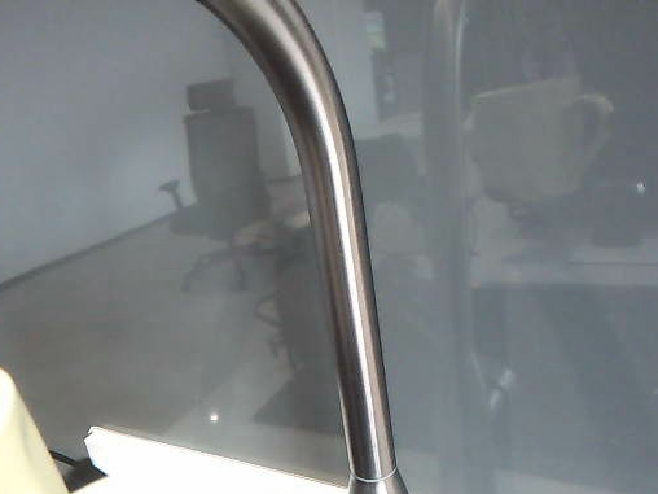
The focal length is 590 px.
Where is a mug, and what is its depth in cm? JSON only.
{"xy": [535, 141], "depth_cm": 27.1}
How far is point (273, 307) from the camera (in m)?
0.387
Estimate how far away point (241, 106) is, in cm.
33.5
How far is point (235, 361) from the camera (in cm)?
42.6
